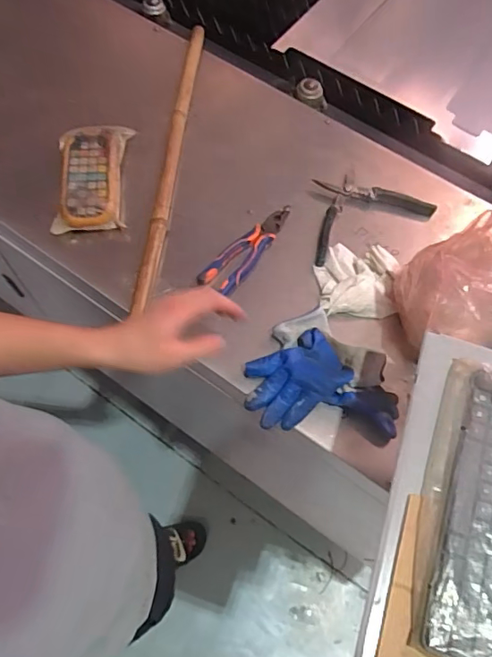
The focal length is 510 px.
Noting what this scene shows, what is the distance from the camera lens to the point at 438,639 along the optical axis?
1.456 ft

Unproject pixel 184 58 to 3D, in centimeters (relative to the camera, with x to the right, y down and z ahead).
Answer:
(-11.0, -48.6, 91.1)

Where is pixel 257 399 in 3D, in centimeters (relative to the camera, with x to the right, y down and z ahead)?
(1.5, 9.6, 68.3)

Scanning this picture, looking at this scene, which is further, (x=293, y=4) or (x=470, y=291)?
(x=293, y=4)

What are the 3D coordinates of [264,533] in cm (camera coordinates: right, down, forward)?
(5.1, 57.0, 140.9)

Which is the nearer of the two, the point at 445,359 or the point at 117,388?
the point at 445,359

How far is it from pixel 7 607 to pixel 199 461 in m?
1.226

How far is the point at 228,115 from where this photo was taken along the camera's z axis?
917 mm

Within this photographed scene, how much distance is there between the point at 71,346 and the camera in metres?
0.538

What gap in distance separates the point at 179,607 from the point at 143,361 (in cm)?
105.3

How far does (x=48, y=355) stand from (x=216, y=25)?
789 millimetres

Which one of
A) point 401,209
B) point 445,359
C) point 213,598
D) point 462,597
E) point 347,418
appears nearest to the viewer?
point 462,597

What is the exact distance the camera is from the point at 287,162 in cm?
86.0

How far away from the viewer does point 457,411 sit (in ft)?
1.778

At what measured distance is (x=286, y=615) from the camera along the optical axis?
132.5 cm

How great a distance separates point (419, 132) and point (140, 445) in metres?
1.104

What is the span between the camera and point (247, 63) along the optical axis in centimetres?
98.2

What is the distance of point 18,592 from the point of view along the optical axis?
0.291 meters

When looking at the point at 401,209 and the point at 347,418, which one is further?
the point at 401,209

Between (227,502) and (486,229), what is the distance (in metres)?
1.082

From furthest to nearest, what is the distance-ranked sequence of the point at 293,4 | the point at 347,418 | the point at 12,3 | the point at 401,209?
the point at 293,4 → the point at 12,3 → the point at 401,209 → the point at 347,418

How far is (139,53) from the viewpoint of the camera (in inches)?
37.30

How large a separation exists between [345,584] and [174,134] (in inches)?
47.00
